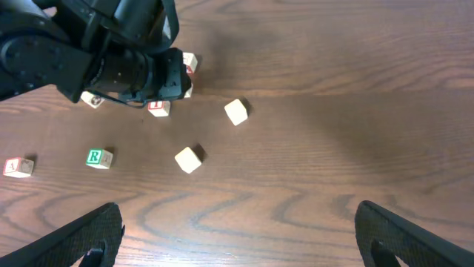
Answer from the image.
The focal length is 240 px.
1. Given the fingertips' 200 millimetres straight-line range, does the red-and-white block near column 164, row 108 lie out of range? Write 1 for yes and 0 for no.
1
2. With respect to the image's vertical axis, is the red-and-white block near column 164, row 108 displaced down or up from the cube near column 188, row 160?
up
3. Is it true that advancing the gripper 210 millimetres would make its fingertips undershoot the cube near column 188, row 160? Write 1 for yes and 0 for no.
1
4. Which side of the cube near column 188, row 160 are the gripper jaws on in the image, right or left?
right
